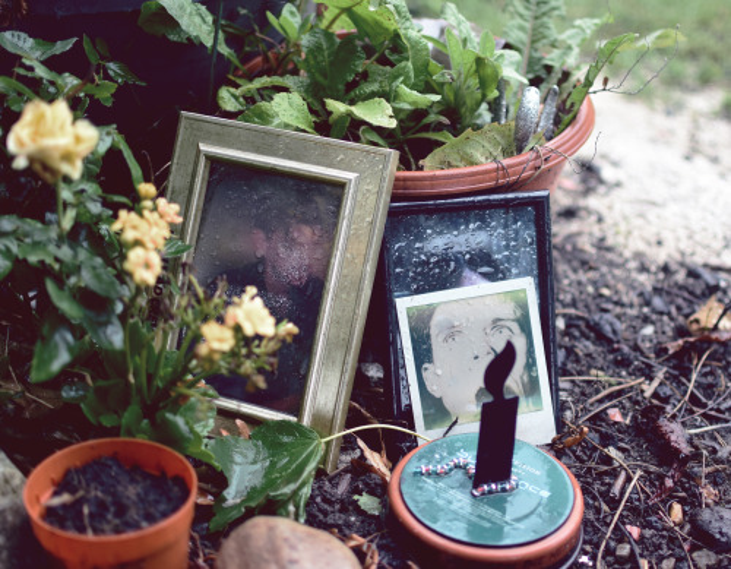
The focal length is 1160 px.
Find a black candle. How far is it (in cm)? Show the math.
Pixel: (496, 429)
Opposite edges: (490, 492), (508, 341)
Size in the image = √((508 − 490)² + (492 − 341)²) = 152 px
Real size ≈ 9.1 cm
Distance = focal length × real size / size in the image = 1160 × 9.1 / 152 = 69.4 cm
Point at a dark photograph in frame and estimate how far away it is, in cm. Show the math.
Pixel: (285, 253)
Opposite edges: (256, 125), (335, 467)
Size in the image = √((335 − 256)² + (467 − 125)²) = 351 px
Real size ≈ 23.2 cm
Distance = focal length × real size / size in the image = 1160 × 23.2 / 351 = 76.7 cm
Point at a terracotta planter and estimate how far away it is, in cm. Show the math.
Pixel: (500, 171)
Opposite edges: (392, 199), (588, 138)
Size in the image = √((588 − 392)² + (199 − 138)²) = 205 px
Real size ≈ 14.4 cm
Distance = focal length × real size / size in the image = 1160 × 14.4 / 205 = 81.5 cm
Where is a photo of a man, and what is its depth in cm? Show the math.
Pixel: (468, 353)
Opposite edges: (405, 297), (553, 430)
Size in the image = √((553 − 405)² + (430 − 297)²) = 199 px
Real size ≈ 13.7 cm
Distance = focal length × real size / size in the image = 1160 × 13.7 / 199 = 79.9 cm
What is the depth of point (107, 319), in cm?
64.5
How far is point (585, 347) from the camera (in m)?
0.956
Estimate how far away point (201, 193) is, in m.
0.778
